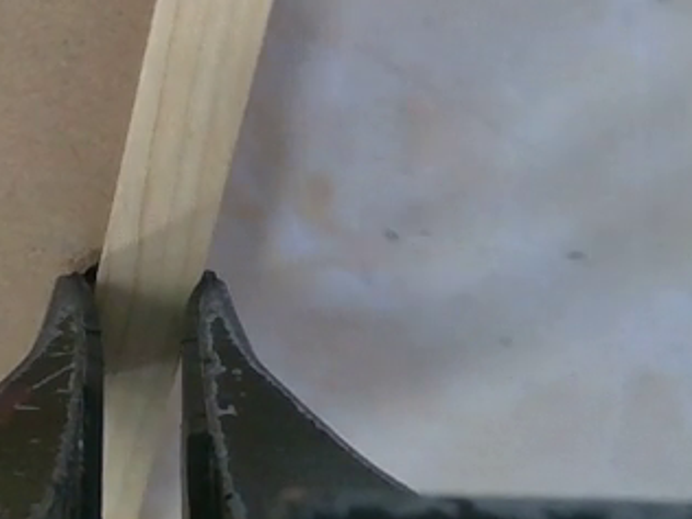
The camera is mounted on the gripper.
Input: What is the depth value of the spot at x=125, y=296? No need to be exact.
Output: approximately 14 centimeters
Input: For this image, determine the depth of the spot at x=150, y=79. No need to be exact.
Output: approximately 13 centimeters
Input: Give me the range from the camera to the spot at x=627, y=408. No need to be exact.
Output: approximately 17 centimeters
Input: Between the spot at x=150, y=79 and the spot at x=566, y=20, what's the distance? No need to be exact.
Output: approximately 6 centimeters
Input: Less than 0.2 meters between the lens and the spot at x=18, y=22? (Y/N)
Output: Y
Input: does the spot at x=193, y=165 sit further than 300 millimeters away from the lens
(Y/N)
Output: N
